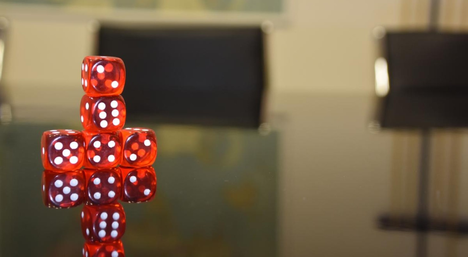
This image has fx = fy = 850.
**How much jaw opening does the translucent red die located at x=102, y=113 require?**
In reality, the translucent red die located at x=102, y=113 is 1.8 centimeters wide.

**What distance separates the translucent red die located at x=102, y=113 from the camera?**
The estimated depth of the translucent red die located at x=102, y=113 from the camera is 32.2 centimeters.

